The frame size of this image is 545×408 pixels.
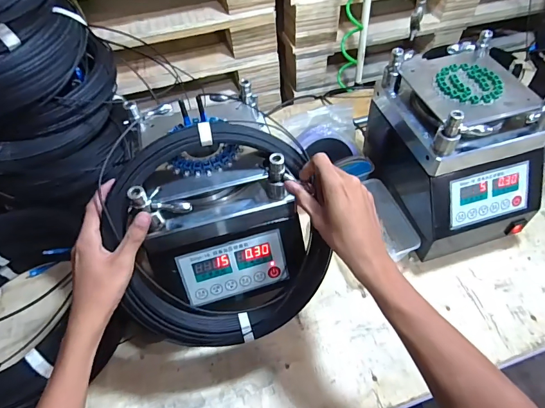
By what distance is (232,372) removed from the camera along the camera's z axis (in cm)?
58.7

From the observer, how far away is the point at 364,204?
410mm

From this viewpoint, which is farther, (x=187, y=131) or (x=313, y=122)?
(x=313, y=122)

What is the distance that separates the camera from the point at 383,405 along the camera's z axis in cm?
54.7

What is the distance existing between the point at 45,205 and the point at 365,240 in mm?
624

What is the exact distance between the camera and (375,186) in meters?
0.73

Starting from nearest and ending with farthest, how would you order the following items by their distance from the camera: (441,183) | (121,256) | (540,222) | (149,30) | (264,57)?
1. (121,256)
2. (441,183)
3. (540,222)
4. (149,30)
5. (264,57)

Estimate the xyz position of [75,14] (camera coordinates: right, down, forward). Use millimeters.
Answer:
(-337, -327, 642)

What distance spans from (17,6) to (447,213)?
728mm

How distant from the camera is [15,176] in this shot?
2.156 feet

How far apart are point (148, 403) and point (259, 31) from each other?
0.86 meters

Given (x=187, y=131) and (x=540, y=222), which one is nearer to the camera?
(x=187, y=131)

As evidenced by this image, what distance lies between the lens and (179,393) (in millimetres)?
580

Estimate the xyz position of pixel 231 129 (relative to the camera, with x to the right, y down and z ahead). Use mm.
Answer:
(-51, -95, 464)

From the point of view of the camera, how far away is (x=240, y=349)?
607mm

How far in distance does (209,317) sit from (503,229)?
55.4cm

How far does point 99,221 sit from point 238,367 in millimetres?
322

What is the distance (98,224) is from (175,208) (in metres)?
0.09

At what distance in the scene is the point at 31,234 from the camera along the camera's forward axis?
706mm

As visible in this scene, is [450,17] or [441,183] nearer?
[441,183]

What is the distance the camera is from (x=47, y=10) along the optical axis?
606 mm

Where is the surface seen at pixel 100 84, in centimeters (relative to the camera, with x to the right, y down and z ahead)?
(-31.2, -21.9, 67.9)

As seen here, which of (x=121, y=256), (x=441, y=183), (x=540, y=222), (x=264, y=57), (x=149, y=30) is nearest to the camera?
(x=121, y=256)
